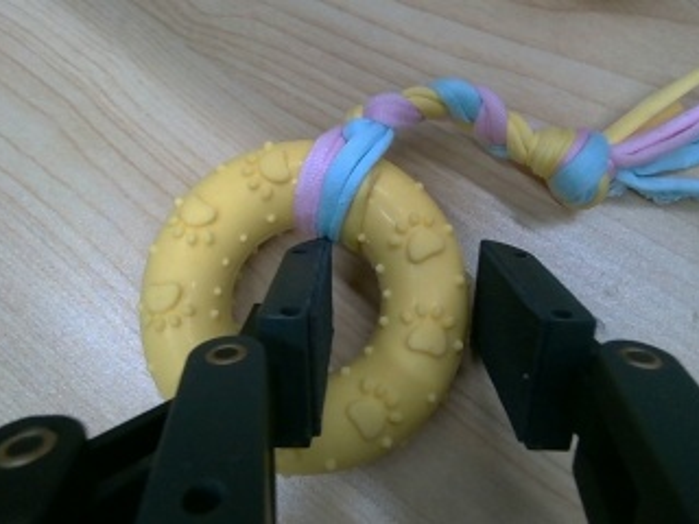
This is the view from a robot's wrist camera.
<question>Where along the depth axis is the spot at x=31, y=22, counting from the camera (centimeters)? Leave out the unit.</question>
<answer>13.4</answer>
<question>Need depth of the spot at x=597, y=293 from the camera. In centimeters, please. Leave out the unit.</question>
<answer>10.9</answer>
<question>With the spot at x=339, y=387 as zero, what's the depth of the spot at x=686, y=108 (centimeters)? Leave out the unit.</question>
<answer>2.5</answer>
<question>Quick one: depth of the spot at x=291, y=70 (centimeters)? Leave out the unit.</question>
<answer>12.6</answer>
<question>Along the viewing direction, how far away is the spot at x=31, y=380 (centimeters)? Leave out the unit.</question>
<answer>11.3</answer>
<question>Find the distance between the spot at x=101, y=180 and the camera. In centimeters, please. Leave out the unit.</question>
<answer>12.3</answer>
